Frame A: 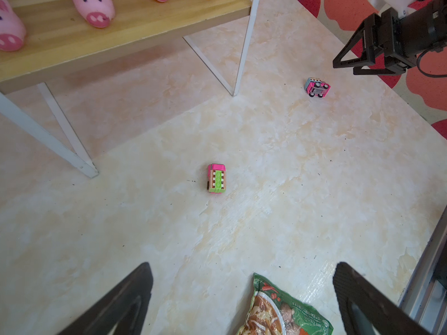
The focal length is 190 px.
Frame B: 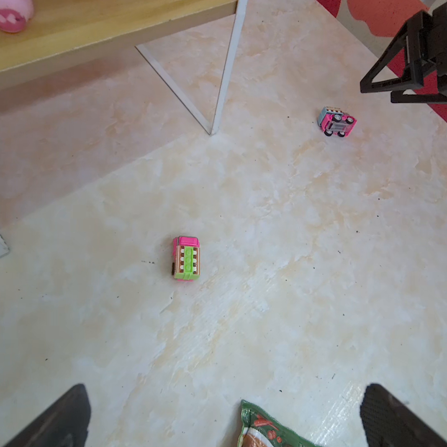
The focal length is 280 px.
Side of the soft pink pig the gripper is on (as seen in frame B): right
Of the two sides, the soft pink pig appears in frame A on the left.
